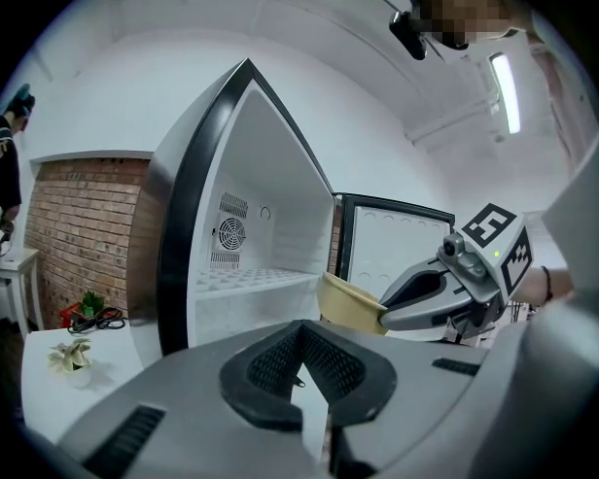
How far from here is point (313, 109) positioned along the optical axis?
892 millimetres

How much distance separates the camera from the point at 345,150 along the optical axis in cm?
99.2

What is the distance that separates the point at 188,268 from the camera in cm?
8.8

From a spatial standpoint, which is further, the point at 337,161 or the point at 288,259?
the point at 337,161

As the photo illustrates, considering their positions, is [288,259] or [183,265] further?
[288,259]

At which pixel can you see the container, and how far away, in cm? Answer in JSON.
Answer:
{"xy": [345, 299], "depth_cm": 16.6}

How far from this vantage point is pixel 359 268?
398mm

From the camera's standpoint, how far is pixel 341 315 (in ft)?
0.539

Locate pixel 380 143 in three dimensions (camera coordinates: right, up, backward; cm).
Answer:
(80.1, 95.7, -120.1)

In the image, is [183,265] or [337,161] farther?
[337,161]

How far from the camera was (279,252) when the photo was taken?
0.487m

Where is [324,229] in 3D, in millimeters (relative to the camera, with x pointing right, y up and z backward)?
(74, 29, -434)

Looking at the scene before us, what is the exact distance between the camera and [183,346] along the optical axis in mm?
78

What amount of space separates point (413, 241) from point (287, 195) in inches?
16.08

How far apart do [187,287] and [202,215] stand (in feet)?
0.178

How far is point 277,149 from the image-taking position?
23.1cm

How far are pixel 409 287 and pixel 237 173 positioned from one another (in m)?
0.394

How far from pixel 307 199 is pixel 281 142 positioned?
233 mm
